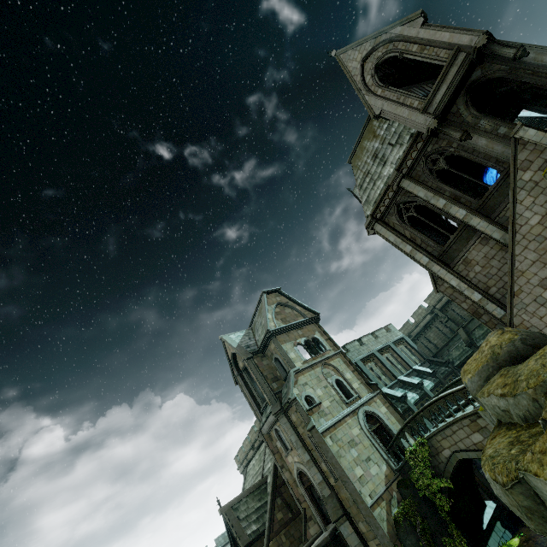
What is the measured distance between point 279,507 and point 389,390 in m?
14.0

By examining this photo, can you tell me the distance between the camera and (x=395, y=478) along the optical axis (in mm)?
17719

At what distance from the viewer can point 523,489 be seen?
4.56 metres

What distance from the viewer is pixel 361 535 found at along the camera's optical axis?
16734mm

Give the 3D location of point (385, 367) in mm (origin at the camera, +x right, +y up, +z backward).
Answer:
(11994, -9988, -29188)

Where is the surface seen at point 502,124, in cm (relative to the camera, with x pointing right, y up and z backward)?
(1181, 771, -1413)

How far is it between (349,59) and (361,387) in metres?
24.9

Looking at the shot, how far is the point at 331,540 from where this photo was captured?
627 inches

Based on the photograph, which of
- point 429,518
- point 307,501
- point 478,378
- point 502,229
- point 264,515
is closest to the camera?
point 478,378

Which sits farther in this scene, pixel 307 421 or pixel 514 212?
pixel 307 421

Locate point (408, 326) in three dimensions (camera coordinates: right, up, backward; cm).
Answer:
(1896, -753, -3853)

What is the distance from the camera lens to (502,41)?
44.7 ft

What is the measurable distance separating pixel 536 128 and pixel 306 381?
1973 centimetres

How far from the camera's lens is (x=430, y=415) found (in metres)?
16.2

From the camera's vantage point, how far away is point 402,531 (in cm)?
1509

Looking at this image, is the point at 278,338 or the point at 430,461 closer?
the point at 430,461

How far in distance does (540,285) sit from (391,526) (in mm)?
15273

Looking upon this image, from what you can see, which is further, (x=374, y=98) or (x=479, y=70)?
(x=374, y=98)

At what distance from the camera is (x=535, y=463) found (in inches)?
169

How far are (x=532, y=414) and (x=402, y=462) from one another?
15.4 m

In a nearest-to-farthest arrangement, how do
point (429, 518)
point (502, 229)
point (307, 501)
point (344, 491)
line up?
1. point (502, 229)
2. point (429, 518)
3. point (344, 491)
4. point (307, 501)

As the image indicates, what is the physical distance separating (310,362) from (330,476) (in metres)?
7.86

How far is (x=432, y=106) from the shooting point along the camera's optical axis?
15531 mm
